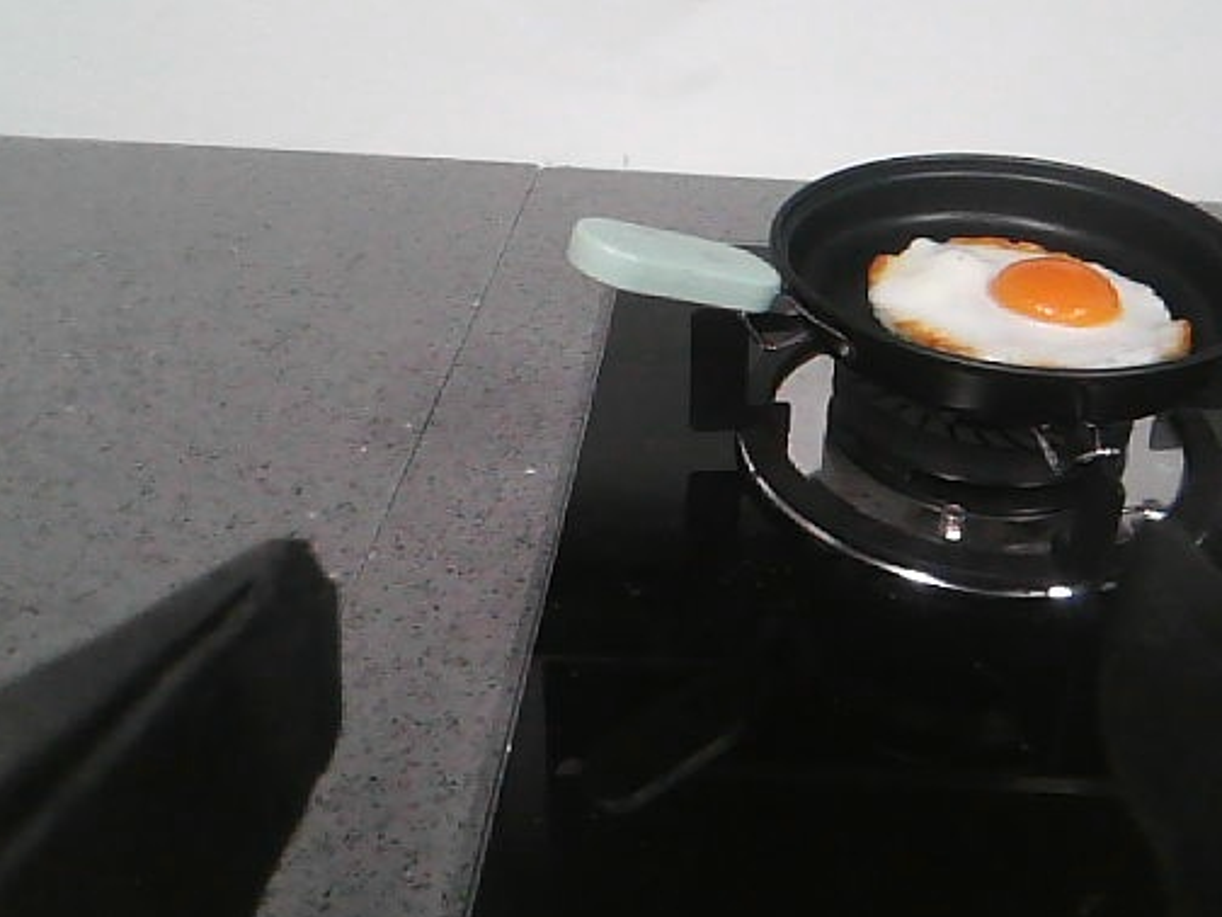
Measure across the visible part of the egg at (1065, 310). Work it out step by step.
Actual span ≈ 10.7 cm
Edges: (870, 278), (1188, 331)
Span in the image = √((1188 - 870)² + (331 - 278)²) = 322 px
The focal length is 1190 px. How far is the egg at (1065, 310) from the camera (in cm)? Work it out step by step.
Distance from the camera = focal length · actual span / span in the image = 1190 · 10.7 / 322 = 39.5 cm
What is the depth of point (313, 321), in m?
0.514
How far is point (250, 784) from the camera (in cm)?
8.7
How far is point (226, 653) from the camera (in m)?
0.084
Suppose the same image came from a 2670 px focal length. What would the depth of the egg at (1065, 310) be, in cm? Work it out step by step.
Distance from the camera = focal length · actual span / span in the image = 2670 · 10.7 / 322 = 88.7 cm
